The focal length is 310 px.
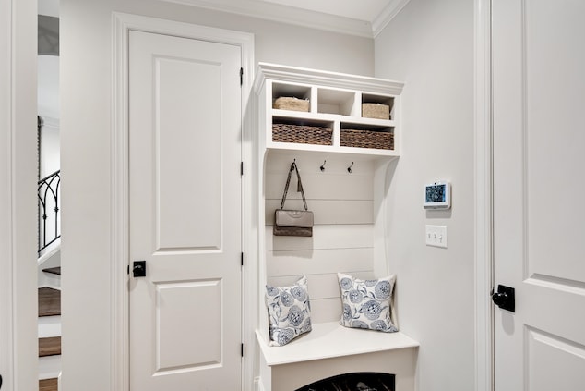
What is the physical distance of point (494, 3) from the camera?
52.9 inches

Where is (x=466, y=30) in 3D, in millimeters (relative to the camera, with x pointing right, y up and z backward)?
(843, 801, -1480)

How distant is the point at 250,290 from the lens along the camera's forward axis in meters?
2.00

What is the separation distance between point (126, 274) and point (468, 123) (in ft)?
6.64

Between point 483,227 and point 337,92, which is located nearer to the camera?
point 483,227

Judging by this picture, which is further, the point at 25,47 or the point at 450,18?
the point at 450,18

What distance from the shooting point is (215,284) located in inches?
77.4

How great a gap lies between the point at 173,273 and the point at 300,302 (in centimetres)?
80

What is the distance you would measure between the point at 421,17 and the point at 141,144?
5.98ft

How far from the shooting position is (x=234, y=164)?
202cm

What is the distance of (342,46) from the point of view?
225 cm

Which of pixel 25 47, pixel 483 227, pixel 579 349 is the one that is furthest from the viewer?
pixel 483 227

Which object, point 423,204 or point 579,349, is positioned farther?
point 423,204

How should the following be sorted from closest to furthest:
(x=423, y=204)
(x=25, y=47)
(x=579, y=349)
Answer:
(x=25, y=47), (x=579, y=349), (x=423, y=204)

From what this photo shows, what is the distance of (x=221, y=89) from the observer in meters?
2.00

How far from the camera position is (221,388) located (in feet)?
6.40

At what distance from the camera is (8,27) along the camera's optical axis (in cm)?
72

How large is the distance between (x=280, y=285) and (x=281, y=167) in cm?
78

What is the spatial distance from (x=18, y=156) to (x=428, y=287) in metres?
1.82

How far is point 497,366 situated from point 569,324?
0.39 meters

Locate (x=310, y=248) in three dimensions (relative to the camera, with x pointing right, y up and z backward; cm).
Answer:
(12, -36, -211)

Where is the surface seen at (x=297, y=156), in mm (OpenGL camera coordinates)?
(35, 264, -2083)

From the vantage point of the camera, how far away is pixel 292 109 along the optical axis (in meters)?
1.80
